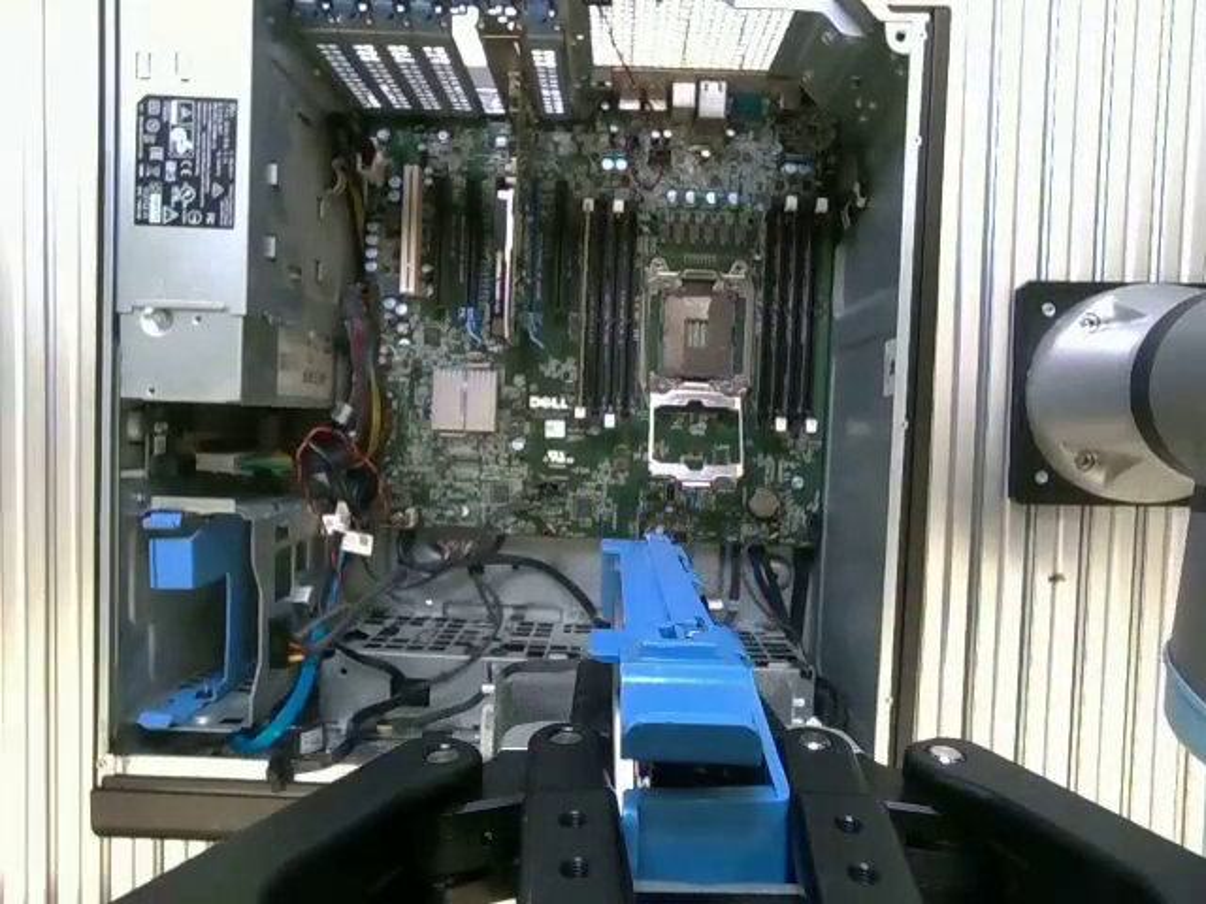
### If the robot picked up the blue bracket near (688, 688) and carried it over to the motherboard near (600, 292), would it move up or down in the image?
Up

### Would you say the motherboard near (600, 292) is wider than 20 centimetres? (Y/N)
Y

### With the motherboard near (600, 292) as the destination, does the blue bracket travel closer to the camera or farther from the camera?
Farther

